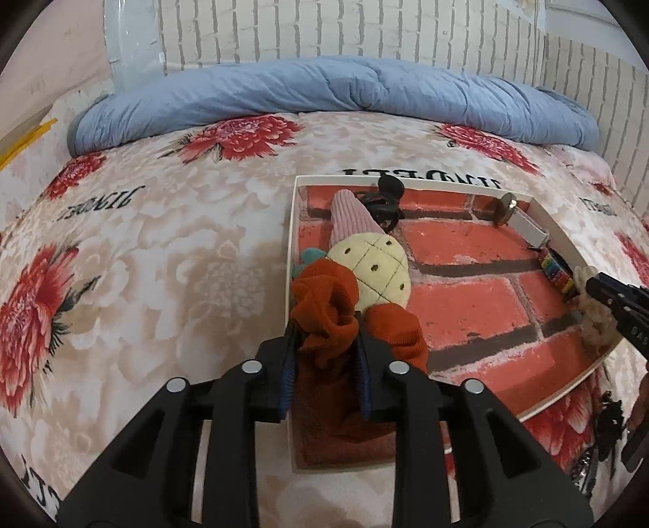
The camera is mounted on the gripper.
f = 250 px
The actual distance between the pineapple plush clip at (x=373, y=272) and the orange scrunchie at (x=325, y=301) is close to 54mm.
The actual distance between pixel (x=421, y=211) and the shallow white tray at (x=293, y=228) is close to 150mm.
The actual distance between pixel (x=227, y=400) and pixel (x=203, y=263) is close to 165mm.
